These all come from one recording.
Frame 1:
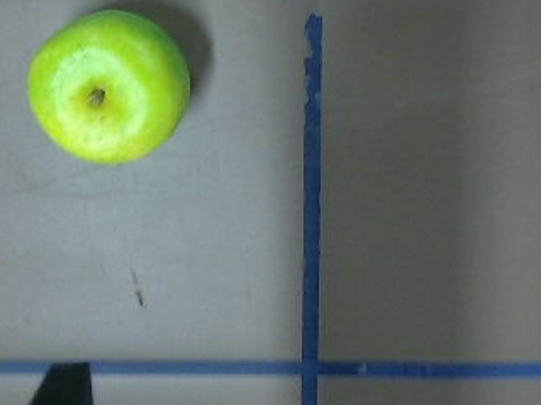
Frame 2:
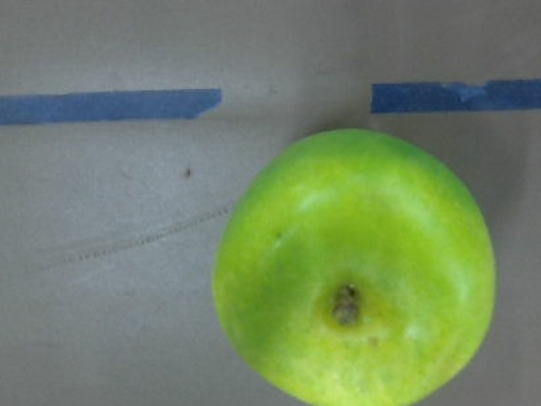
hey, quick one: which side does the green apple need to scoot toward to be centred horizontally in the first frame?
right
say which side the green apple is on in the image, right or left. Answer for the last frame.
right
